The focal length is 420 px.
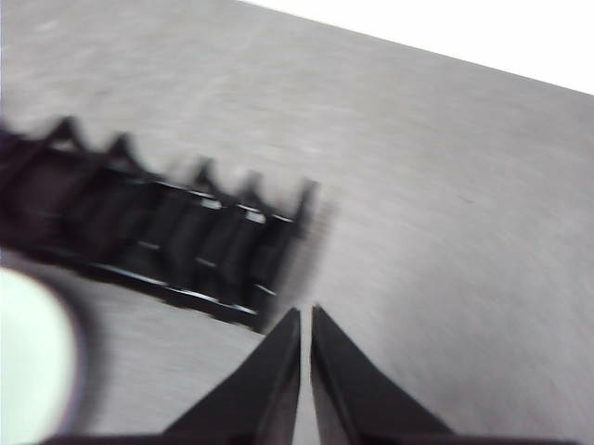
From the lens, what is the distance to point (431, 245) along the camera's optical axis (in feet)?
1.427

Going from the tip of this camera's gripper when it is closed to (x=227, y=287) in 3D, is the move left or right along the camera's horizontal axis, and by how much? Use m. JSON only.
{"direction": "left", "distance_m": 0.065}

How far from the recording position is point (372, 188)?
47.4 cm

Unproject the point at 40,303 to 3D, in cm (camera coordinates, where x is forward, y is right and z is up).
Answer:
(33.5, -21.0, -6.6)

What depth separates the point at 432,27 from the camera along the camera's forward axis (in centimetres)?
63.4

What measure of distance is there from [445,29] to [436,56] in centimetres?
4.1

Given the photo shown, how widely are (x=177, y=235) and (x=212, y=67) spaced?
299 mm

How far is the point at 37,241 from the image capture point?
343 mm

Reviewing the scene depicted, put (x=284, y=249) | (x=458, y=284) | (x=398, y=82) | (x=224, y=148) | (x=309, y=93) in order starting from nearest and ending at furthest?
(x=284, y=249) < (x=458, y=284) < (x=224, y=148) < (x=309, y=93) < (x=398, y=82)

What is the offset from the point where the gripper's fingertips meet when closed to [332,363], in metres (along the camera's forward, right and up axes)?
(-0.035, 0.005, 0.000)

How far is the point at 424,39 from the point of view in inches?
25.62

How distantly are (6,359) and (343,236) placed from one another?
30.1 cm

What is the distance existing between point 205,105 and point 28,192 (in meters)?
0.233

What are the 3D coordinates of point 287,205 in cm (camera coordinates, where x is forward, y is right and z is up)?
(44.4, -1.8, 1.7)

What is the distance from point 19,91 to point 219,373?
0.419 m

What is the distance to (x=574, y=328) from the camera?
0.396 meters

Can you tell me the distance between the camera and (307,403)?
1.074ft

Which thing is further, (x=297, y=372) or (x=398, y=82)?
(x=398, y=82)

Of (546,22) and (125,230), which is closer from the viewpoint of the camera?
(125,230)

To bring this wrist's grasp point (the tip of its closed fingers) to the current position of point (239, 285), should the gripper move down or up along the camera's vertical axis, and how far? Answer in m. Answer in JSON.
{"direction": "down", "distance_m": 0.025}

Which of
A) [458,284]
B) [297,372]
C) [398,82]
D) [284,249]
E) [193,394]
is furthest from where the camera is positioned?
[398,82]

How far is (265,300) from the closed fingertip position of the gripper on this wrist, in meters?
0.214

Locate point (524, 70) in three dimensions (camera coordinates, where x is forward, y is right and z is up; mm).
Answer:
(647, 339, 232)

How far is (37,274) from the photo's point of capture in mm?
363

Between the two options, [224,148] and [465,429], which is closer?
[465,429]

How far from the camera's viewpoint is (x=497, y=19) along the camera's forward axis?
60.1cm

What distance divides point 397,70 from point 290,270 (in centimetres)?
38.2
